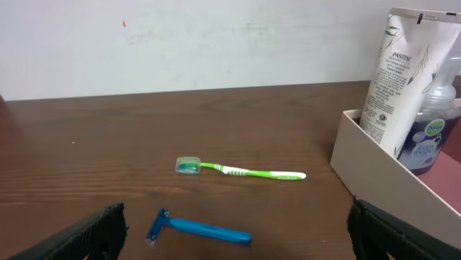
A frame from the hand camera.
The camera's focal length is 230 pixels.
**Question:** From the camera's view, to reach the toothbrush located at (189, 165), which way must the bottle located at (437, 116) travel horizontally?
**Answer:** Left

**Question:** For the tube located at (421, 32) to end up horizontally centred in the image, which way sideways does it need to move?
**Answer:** Left

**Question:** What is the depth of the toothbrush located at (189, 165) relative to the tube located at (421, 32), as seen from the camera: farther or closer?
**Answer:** Farther

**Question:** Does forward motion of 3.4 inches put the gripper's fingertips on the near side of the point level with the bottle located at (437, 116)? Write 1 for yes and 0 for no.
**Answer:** 1

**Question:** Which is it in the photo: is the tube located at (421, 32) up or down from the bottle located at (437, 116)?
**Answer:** Up

